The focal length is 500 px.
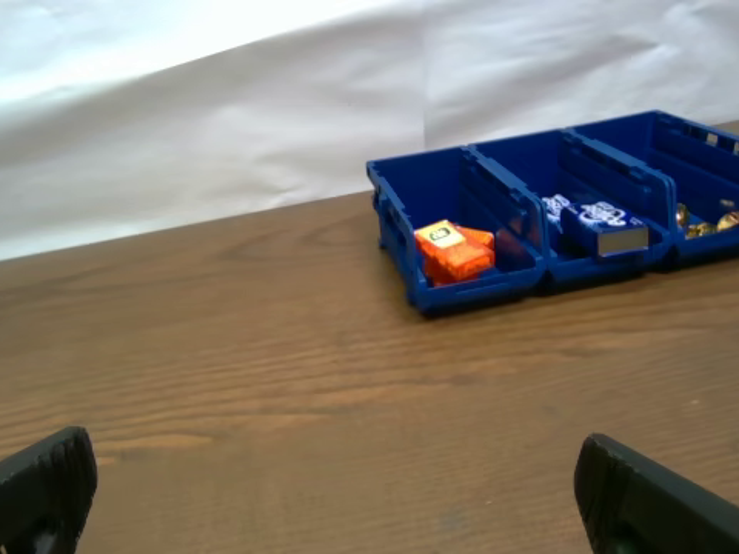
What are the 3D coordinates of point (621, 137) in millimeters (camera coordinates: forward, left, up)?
(522, -251, 140)

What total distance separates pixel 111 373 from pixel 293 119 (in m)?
0.340

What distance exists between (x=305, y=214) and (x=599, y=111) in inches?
15.38

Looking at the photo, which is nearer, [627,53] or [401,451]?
[401,451]

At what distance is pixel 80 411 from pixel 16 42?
39.1 centimetres

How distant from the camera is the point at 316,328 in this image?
406mm

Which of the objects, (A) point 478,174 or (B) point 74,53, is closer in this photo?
(A) point 478,174

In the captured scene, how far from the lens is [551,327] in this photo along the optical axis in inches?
15.00

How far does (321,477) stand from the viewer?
0.286 metres

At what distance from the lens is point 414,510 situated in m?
0.266

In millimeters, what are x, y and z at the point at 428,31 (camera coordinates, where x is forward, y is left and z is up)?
(550, -64, 268)

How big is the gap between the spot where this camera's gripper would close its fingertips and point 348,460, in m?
0.211

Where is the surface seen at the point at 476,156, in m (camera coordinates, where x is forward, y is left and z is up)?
(0.461, -0.095, 0.109)

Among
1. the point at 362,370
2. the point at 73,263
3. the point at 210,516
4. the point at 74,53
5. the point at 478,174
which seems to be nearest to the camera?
the point at 210,516

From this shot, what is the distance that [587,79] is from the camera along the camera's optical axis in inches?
24.53

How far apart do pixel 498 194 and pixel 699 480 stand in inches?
9.47

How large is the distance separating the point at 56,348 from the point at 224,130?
0.962 ft

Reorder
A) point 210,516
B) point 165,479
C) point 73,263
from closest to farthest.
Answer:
point 210,516
point 165,479
point 73,263

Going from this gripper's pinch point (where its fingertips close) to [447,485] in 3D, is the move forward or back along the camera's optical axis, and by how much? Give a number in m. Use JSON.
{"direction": "forward", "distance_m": 0.181}

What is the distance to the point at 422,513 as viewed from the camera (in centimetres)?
26.4

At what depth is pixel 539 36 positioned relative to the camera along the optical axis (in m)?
0.582

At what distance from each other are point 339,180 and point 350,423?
1.213 feet

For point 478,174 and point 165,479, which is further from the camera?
point 478,174

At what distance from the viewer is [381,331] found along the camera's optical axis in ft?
1.296

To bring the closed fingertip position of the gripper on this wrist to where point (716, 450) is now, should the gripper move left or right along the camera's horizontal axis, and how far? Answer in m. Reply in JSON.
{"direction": "right", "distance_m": 0.195}

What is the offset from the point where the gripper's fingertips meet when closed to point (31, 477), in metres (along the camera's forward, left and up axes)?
(-0.019, 0.047, 0.003)

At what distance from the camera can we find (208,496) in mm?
280
